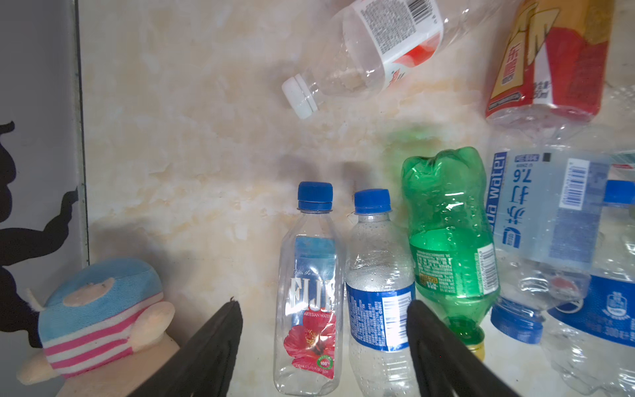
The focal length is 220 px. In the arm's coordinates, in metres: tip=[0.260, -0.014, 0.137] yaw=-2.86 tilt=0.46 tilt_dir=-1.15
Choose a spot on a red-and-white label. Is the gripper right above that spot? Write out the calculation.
Red-and-white label: pixel (404, 23)
Spot straight below the gripper: (327, 260)
Error right in the image ≈ 0.054 m
Error up in the image ≈ 0.155 m
Image right, in the arm's axes = (cos(yaw), sin(yaw)) = (cos(-2.86), sin(-2.86)) = (-0.961, -0.278)
Image up, in the arm's axes = (-sin(yaw), cos(yaw)) = (0.278, -0.961)
Move = error right × image right + error up × image up = 0.054 × (-0.961, -0.278) + 0.155 × (0.278, -0.961) = (-0.009, -0.164) m
New position = tip + move = (0.260, -0.014) + (-0.009, -0.164) = (0.251, -0.178) m
Length of the move = √((-0.009)² + (-0.164)²) = 0.164 m
Lined up (within 0.02 m)? 0.164 ≥ 0.02, so no
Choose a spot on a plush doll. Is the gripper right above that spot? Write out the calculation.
Plush doll: pixel (106, 315)
Spot straight below the gripper: (327, 260)
Error right in the image ≈ -0.169 m
Error up in the image ≈ -0.038 m
Image right, in the arm's axes = (cos(yaw), sin(yaw)) = (cos(-2.86), sin(-2.86)) = (-0.961, -0.278)
Image up, in the arm's axes = (-sin(yaw), cos(yaw)) = (0.278, -0.961)
Move = error right × image right + error up × image up = -0.169 × (-0.961, -0.278) + (-0.038) × (0.278, -0.961) = (0.152, 0.084) m
New position = tip + move = (0.260, -0.014) + (0.152, 0.084) = (0.412, 0.070) m
Length of the move = √(0.152² + 0.084²) = 0.174 m
Lined up (within 0.02 m)? 0.174 ≥ 0.02, so no
